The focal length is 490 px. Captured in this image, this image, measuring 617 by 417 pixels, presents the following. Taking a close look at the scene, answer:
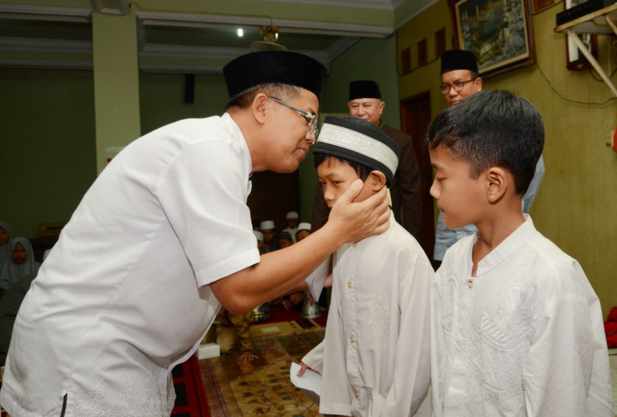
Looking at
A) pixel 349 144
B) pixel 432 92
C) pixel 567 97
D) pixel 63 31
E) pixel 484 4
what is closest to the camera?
pixel 349 144

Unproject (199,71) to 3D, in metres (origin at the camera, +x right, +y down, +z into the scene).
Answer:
(-1.98, -2.48, 8.85)

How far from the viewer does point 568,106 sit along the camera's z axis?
366cm

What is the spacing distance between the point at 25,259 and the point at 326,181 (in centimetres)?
572

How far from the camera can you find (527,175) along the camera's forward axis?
1185 millimetres

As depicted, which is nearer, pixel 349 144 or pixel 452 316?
pixel 452 316

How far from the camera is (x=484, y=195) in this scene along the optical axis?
3.86 feet

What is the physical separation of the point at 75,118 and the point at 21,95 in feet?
3.04

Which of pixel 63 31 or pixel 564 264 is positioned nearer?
pixel 564 264

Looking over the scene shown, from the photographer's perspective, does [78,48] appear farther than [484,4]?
Yes

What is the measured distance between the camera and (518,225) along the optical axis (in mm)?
1188

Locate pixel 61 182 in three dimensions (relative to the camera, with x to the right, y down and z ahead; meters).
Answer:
(-4.43, -0.47, 8.73)

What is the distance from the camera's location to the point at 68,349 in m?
1.12

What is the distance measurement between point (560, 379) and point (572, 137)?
10.3 feet

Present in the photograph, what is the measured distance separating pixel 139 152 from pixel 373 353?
3.10 ft

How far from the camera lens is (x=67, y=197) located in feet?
28.8

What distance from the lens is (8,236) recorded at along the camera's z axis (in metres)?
6.22

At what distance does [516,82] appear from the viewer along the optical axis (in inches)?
166

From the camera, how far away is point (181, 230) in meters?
1.10

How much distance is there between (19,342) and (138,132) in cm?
443

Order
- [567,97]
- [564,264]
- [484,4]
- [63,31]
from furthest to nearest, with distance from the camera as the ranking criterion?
1. [63,31]
2. [484,4]
3. [567,97]
4. [564,264]

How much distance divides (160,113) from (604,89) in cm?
767

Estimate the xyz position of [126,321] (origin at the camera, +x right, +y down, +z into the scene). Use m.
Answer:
(-0.43, 0.27, 1.15)
